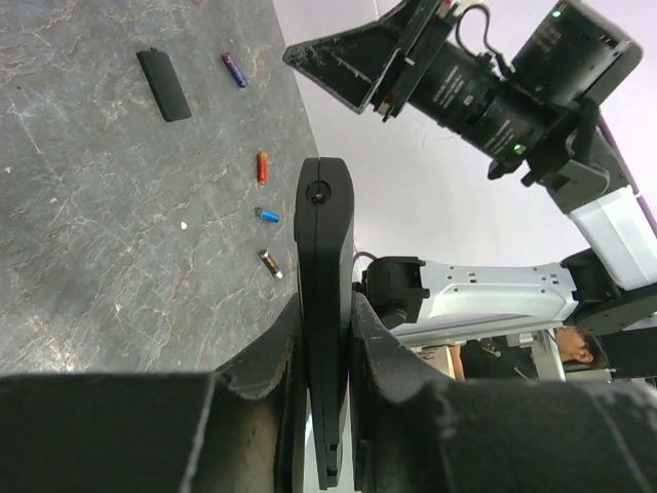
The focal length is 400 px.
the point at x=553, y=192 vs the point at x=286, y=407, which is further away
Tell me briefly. The point at x=553, y=192, I'd say.
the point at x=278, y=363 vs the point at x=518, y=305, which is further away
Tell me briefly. The point at x=518, y=305, I'd say.
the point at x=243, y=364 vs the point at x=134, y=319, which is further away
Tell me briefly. The point at x=134, y=319, I'd say.
